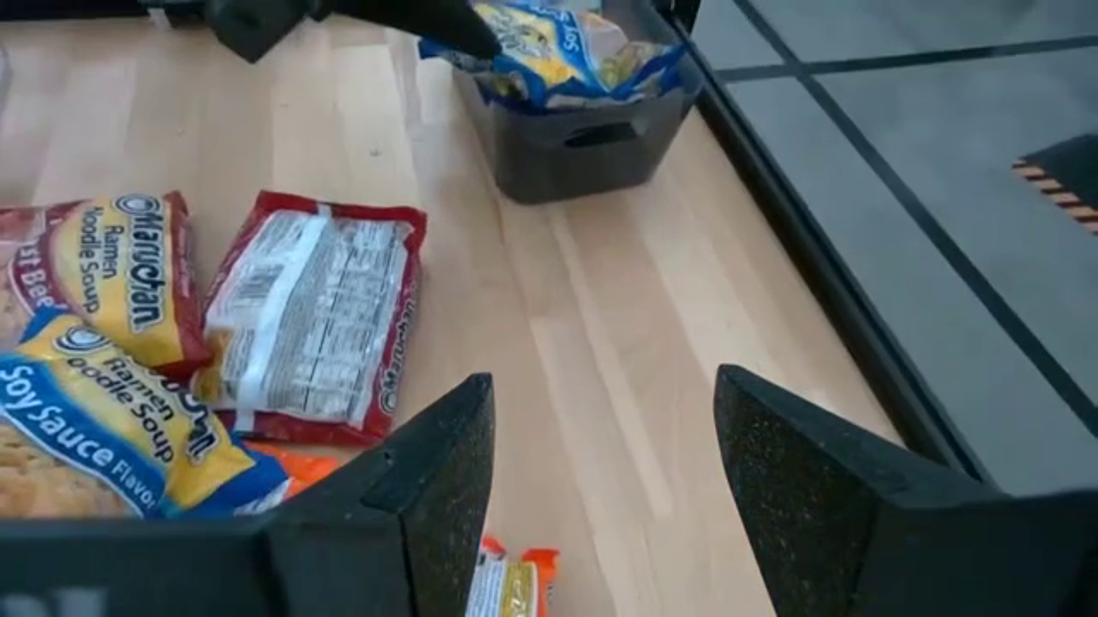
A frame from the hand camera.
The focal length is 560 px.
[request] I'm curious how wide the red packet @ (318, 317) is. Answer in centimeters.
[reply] 10.5 cm
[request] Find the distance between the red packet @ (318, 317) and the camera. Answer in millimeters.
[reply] 290 mm
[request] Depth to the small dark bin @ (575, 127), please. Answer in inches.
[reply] 13.2 in
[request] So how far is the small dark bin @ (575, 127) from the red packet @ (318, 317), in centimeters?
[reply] 18.4 cm
